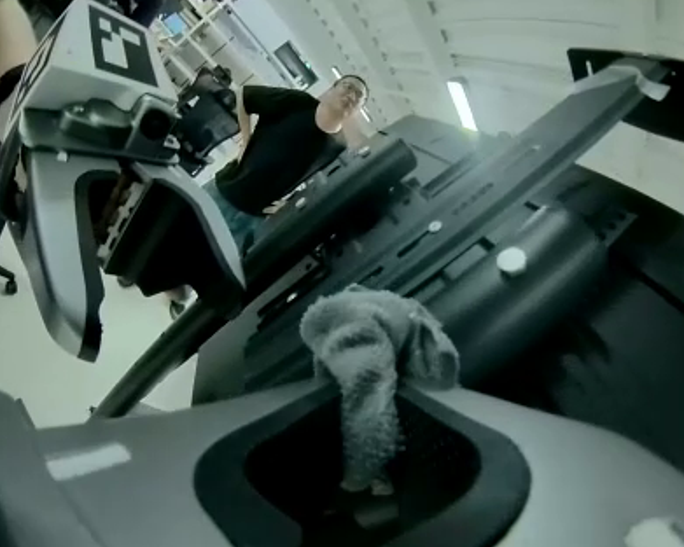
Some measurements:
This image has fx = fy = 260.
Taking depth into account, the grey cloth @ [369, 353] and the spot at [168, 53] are 18 feet apart.
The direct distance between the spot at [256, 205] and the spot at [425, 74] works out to 8 feet.
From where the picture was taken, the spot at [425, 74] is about 8 feet away.
